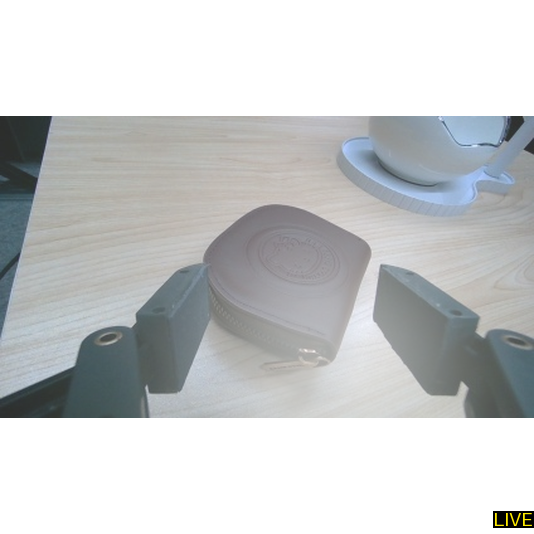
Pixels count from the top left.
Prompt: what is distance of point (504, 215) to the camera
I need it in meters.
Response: The depth is 0.327 metres.

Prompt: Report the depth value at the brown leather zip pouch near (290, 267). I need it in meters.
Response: The camera is 0.154 metres from the brown leather zip pouch near (290, 267).

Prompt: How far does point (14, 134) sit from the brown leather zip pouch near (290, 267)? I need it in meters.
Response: Around 1.482 metres.

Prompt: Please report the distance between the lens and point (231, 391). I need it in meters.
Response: That's 0.131 metres.

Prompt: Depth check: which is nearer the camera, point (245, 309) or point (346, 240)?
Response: Point (245, 309), it seems.

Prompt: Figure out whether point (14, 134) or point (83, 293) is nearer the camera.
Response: Point (83, 293) is nearer.

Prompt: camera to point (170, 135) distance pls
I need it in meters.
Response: 0.306 metres or so.

